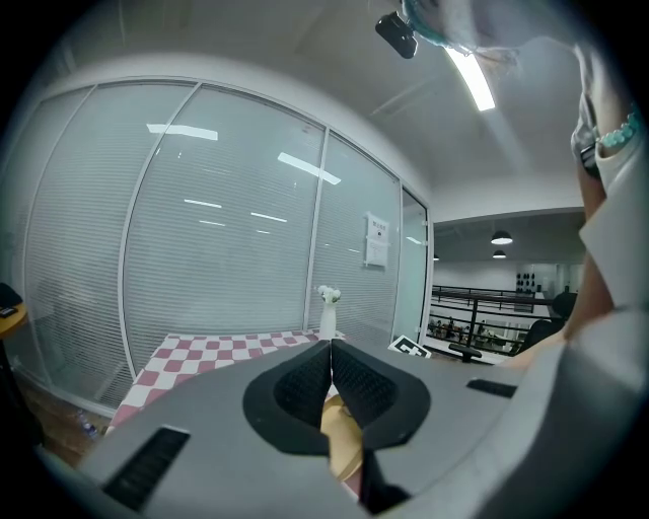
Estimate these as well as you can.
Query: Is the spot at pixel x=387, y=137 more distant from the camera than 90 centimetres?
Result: Yes
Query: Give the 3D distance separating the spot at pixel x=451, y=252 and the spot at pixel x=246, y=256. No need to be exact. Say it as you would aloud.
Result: Seven hundred two centimetres
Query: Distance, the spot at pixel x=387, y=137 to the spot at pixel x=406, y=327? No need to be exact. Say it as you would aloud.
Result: Two hundred fifty-four centimetres
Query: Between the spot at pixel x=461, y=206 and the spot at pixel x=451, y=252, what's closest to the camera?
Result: The spot at pixel x=461, y=206
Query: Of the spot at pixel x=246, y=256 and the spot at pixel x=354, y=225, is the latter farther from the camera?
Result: Yes
